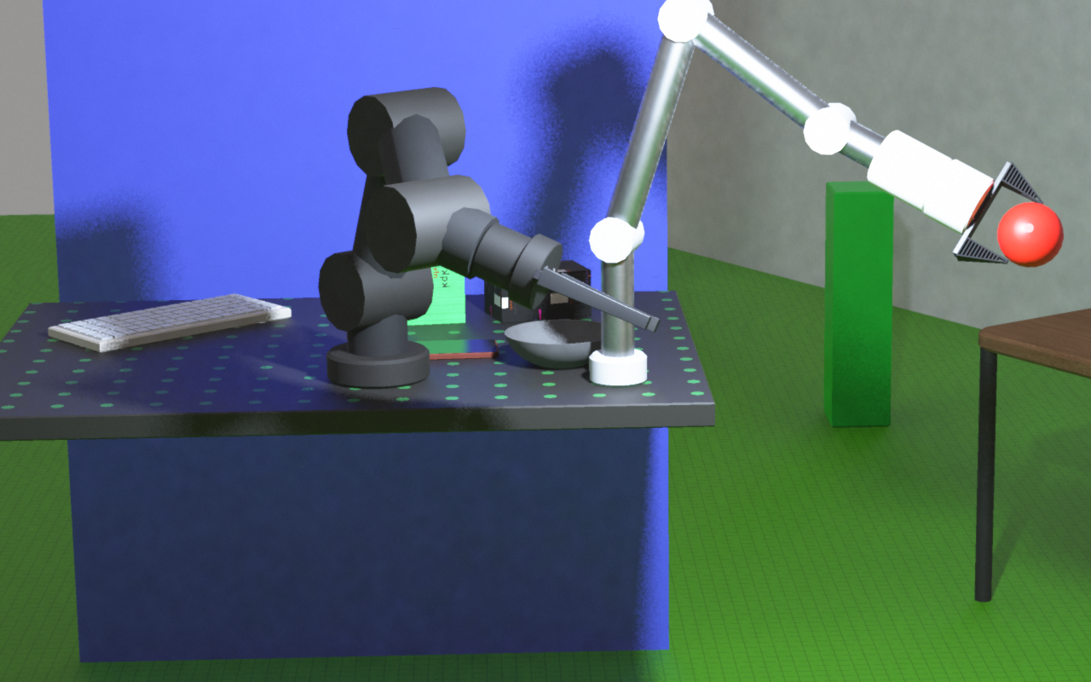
How far is the bowl seen at <556, 342> from me, looking through this camera? A rough figure will do.
Answer: Close to 11 ft.
Depth estimate for the keyboard seen at <168, 322>, please. A rough figure will do.
Answer: 12 ft, roughly.
Report the depth value at the surface at <353, 204>. A rough figure will do.
Answer: Its depth is about 13 ft.
Depth reading at the surface at <394, 131>? A rough figure will do.
Answer: The surface at <394, 131> sits about 10 ft away.
please estimate depth for the surface at <169, 501>
A rough figure will do.
Answer: It's roughly 14 ft from the lens.
How far from the keyboard seen at <168, 322> is the bowl seen at <556, 342>? A rough figure will do.
Answer: That's roughly 2 ft.
Need depth of the surface at <275, 221> from the camera. A rough figure will do.
Answer: Somewhere near 13 ft.
